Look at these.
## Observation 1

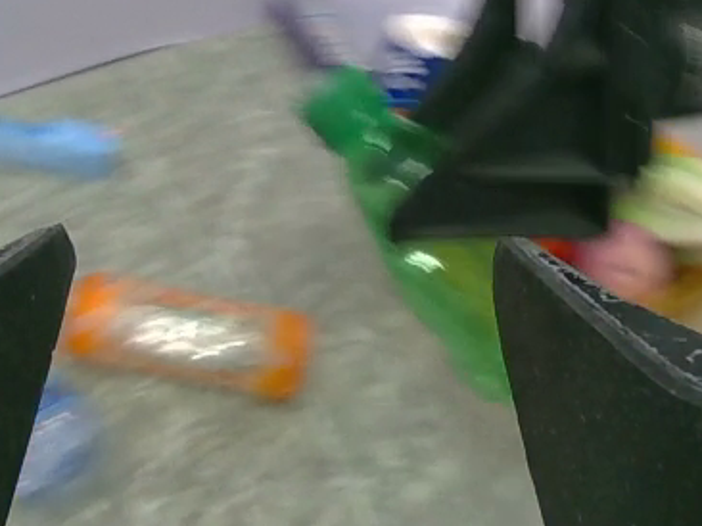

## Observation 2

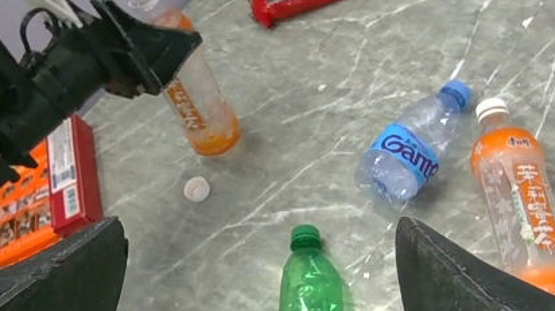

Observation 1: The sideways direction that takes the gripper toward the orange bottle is left.
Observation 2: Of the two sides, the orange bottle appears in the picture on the right.
